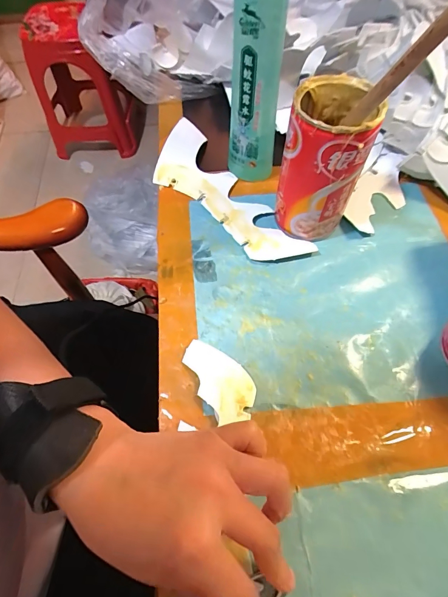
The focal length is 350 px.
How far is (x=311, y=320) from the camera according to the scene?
0.290 meters

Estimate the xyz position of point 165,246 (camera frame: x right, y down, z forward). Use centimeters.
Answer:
(-5.6, -5.0, 33.1)

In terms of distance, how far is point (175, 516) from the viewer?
16.7 centimetres

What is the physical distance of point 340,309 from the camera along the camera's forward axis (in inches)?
11.56

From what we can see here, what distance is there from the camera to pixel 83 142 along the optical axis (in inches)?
53.91

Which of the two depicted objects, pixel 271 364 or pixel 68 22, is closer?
pixel 271 364

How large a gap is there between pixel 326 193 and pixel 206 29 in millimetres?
317

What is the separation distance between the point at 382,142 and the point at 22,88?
1.709 m

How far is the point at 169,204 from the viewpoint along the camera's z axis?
362mm

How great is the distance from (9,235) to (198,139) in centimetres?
27.6

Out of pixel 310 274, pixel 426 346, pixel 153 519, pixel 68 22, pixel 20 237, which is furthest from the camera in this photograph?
pixel 68 22

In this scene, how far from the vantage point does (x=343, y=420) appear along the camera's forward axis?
254 mm

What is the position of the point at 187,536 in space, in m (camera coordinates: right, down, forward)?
(-0.017, 0.110, 0.160)

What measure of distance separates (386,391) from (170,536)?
183mm

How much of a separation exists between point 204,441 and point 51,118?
1405 millimetres

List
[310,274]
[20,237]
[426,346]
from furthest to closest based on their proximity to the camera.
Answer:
[20,237], [310,274], [426,346]

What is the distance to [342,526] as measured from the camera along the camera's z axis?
0.224 m

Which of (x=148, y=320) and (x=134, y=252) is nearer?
(x=148, y=320)

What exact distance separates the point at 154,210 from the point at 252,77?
2.897ft

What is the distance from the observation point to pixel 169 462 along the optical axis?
19.3 cm

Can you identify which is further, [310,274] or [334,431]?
[310,274]

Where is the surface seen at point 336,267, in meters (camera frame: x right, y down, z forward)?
(0.103, -0.028, 0.317)

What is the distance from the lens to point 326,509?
0.751ft
